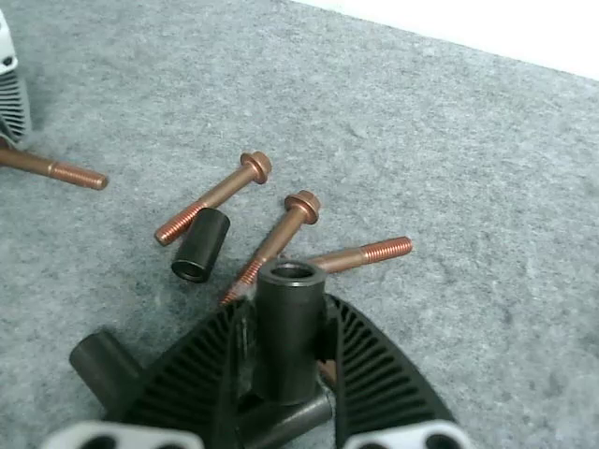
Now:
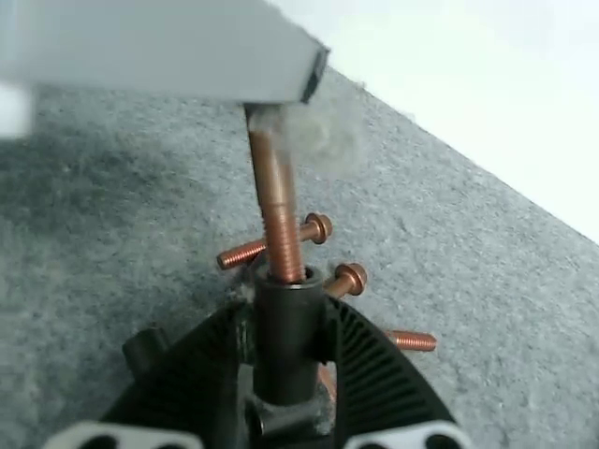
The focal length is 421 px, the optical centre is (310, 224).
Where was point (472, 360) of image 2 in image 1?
[456, 247]
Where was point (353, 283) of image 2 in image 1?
[305, 213]
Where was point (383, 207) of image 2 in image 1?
[327, 119]
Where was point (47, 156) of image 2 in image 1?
out of view
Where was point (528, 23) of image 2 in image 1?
out of view
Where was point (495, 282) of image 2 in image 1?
[468, 156]
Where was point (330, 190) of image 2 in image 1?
[265, 121]
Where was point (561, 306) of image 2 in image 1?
[547, 156]
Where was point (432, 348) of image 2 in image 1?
[409, 249]
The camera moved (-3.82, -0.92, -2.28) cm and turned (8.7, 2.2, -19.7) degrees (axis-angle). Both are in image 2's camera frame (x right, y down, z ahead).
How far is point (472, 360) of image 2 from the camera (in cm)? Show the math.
Match in image 1: (456, 247)
Lens distortion: small
Without the rotation = (456, 247) rotated by (-8.7, -2.2, 19.7) degrees = (415, 357)
Shift in x = 415 - 472 = -57 px
Pixels from centre = 415 - 310 = 105 px
Depth = (focal length * move right - pixels from centre * move ahead) / shift = (421 * (-3.82) - 105 * (-2.28)) / (-57) = (-1608.22 - (-239.4)) / (-57) = -1368.82 / (-57) = 24.0 cm
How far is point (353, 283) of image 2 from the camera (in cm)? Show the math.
Match in image 1: (305, 213)
Lens distortion: small
Without the rotation = (305, 213) rotated by (-8.7, -2.2, 19.7) degrees = (282, 272)
Shift in x = 282 - 353 = -71 px
Pixels from centre = 282 - 310 = -28 px
Depth = (focal length * move right - pixels from centre * move ahead) / shift = (421 * (-3.82) - (-28) * (-2.28)) / (-71) = (-1608.22 - 63.84) / (-71) = -1672.06 / (-71) = 23.6 cm
